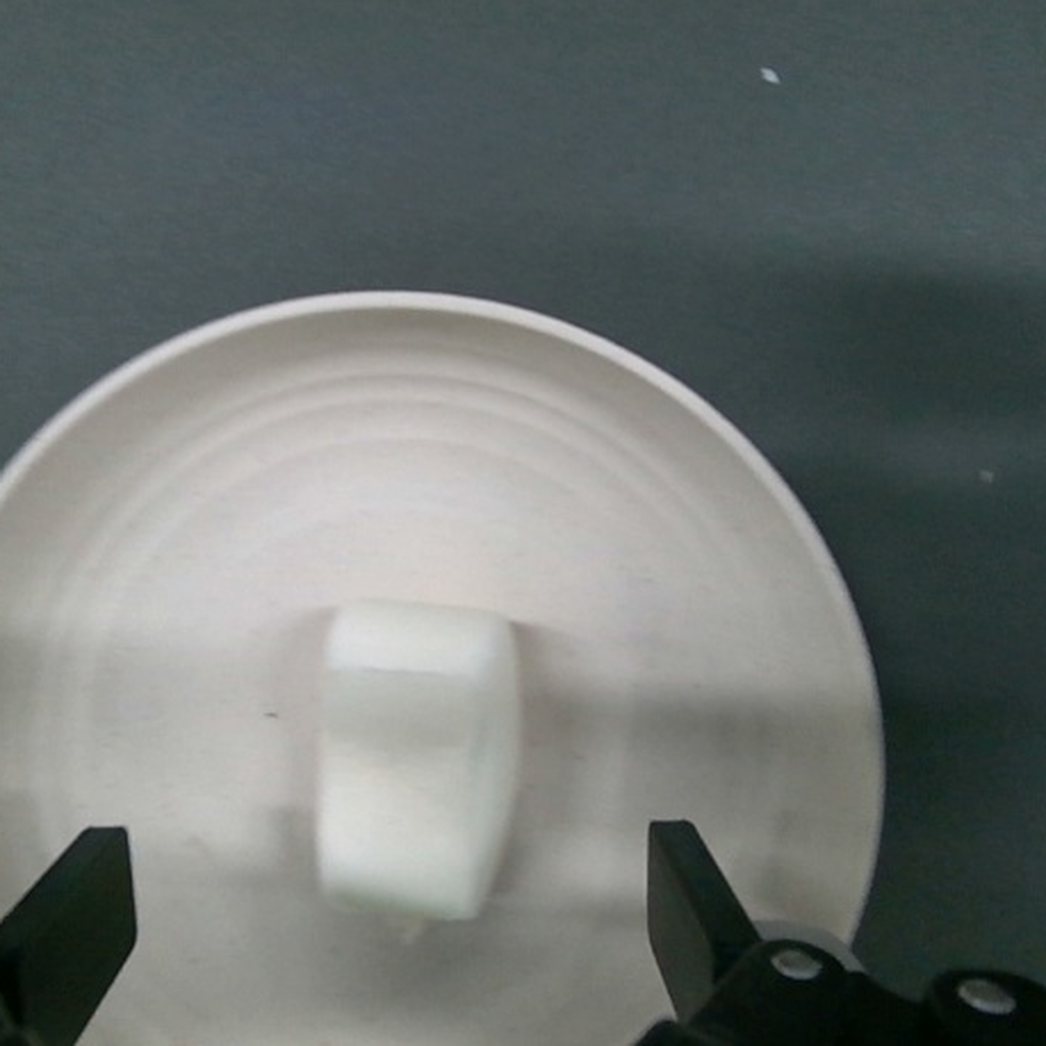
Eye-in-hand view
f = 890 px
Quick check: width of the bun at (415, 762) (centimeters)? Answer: 4.6 cm
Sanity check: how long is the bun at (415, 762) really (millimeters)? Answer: 70 mm
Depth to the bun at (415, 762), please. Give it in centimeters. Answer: 19.8 cm
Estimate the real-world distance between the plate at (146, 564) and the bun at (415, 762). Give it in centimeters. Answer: 7.4 cm
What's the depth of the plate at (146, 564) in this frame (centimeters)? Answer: 19.3 cm
